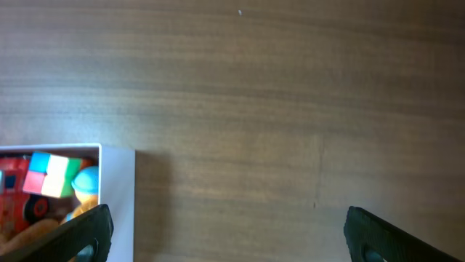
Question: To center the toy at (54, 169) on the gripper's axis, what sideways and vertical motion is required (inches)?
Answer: left: 8.8in, down: 3.8in

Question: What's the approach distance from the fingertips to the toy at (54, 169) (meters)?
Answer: 0.173m

